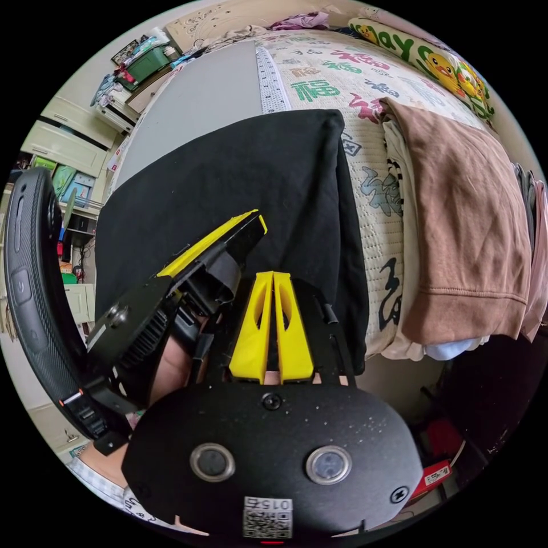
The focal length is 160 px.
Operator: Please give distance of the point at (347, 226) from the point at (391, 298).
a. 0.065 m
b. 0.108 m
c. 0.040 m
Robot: b.
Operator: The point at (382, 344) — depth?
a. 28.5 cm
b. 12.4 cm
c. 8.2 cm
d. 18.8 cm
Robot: d.
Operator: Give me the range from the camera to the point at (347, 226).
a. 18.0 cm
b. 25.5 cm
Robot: a.
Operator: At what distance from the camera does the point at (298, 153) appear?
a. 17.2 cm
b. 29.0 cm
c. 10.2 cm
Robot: a.
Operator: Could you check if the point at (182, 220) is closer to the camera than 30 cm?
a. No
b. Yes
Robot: b.
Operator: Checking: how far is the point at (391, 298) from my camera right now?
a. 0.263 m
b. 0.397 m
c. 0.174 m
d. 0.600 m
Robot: c.
